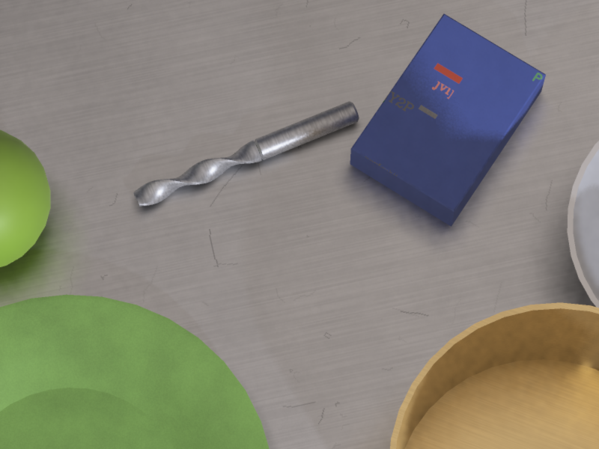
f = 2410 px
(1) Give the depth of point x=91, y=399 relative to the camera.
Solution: 1.27 m
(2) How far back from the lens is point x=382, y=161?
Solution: 1.29 m
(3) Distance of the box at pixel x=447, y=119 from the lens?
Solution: 1.29 m
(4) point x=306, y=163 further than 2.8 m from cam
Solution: nope
